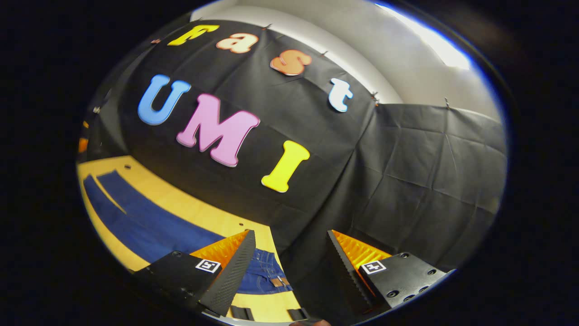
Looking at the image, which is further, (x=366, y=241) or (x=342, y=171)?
(x=342, y=171)

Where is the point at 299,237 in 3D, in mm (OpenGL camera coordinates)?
(62, -531, -858)

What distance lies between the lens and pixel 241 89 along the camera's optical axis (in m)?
0.599

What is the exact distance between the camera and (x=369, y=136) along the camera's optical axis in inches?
33.74

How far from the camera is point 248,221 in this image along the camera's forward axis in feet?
2.465

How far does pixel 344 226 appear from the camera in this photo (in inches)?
28.77

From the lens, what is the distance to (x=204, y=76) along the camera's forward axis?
0.496 m

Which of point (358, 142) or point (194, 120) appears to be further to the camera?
point (358, 142)

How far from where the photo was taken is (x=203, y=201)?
27.19 inches

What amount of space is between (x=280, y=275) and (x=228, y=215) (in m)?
0.483

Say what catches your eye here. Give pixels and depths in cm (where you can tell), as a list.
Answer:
- jeans (149, 222)
- waist (267, 271): 35.6 cm

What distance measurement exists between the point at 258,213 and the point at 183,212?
0.437 meters

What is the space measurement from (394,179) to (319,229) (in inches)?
21.52

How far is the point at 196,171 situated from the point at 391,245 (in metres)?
1.060

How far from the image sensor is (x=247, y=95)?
62.0 cm

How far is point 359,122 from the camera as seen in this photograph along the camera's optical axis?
2.864 feet

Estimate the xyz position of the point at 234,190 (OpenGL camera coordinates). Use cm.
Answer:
(-30.2, -14.8, -72.7)
